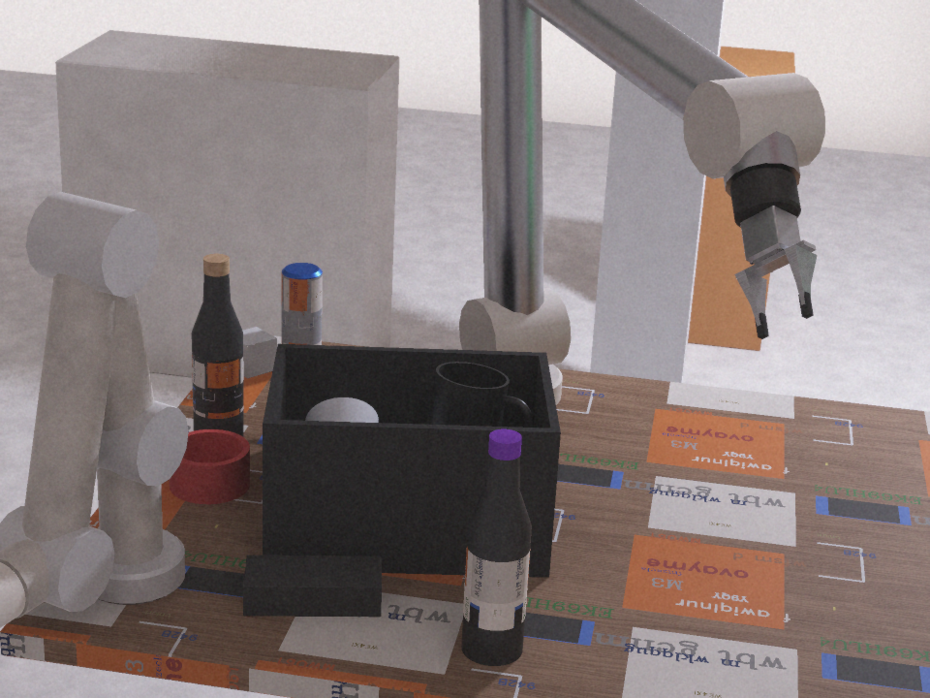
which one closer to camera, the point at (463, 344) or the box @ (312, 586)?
the box @ (312, 586)
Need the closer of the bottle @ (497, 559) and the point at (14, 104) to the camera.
the bottle @ (497, 559)
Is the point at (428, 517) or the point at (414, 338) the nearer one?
the point at (428, 517)
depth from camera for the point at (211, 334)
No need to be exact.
roughly 1.9 m
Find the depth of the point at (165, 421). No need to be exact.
roughly 1.6 m
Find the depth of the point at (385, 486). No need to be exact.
roughly 1.7 m
